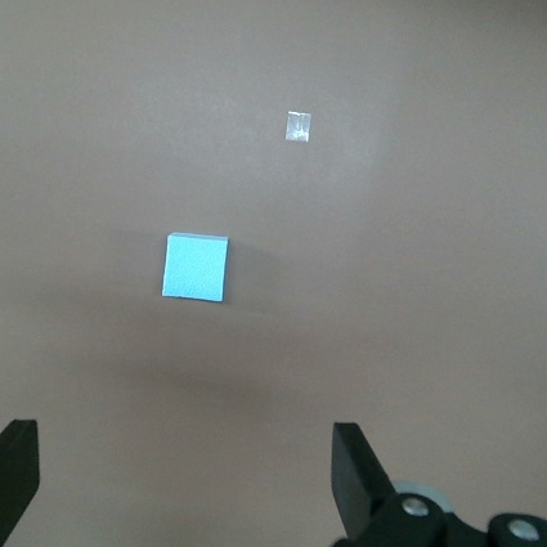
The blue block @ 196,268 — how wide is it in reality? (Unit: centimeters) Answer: 6
